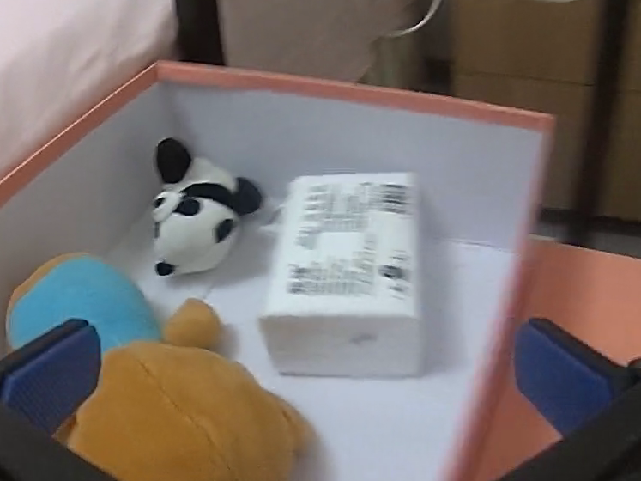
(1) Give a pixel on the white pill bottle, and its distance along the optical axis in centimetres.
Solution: Not in this picture.
(2) Locate the open pink box and estimate the distance from the camera (centimetres).
Solution: 347,91, 42.1 centimetres
(3) What's the depth of the panda plush in this frame?
Solution: 41.5 centimetres.
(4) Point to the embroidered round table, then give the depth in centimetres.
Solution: Not in frame.
